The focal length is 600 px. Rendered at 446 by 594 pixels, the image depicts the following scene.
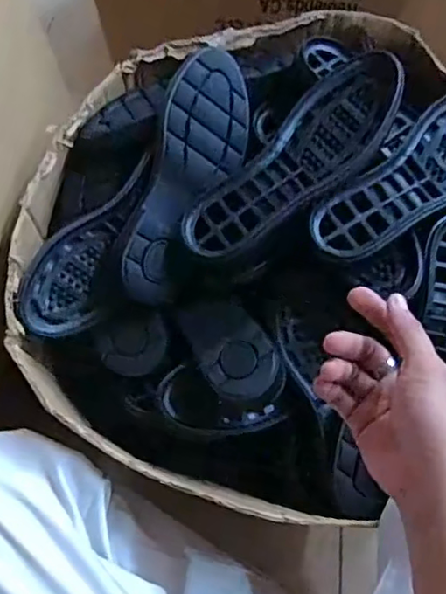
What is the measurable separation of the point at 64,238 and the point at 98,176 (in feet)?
0.260

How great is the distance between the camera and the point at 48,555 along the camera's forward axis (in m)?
0.483

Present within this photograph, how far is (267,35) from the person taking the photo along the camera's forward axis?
26.49 inches

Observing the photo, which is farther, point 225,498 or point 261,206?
point 261,206

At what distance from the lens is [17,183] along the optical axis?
634 millimetres

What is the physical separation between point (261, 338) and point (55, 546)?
260 mm

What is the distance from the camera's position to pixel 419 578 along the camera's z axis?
12.55 inches

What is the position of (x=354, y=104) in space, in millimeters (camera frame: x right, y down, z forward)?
(122, -178, 568)

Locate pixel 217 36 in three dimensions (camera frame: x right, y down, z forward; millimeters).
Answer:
(-6, -279, 668)

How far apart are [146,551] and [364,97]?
469 mm

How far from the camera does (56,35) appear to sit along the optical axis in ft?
3.636

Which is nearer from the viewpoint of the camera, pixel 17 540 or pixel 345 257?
pixel 17 540

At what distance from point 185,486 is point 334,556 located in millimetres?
357

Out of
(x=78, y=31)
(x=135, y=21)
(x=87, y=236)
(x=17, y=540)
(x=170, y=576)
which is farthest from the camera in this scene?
(x=78, y=31)

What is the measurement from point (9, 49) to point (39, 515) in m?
0.430

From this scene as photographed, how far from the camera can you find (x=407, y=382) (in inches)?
13.29

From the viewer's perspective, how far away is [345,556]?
0.749 meters

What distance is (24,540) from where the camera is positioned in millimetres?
484

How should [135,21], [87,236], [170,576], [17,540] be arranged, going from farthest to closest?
1. [135,21]
2. [87,236]
3. [170,576]
4. [17,540]

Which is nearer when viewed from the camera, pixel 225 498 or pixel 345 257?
pixel 225 498

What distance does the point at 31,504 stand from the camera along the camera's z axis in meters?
0.509

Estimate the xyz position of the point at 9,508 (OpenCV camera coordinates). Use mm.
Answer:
(-182, 181, 499)

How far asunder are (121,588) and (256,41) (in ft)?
1.855
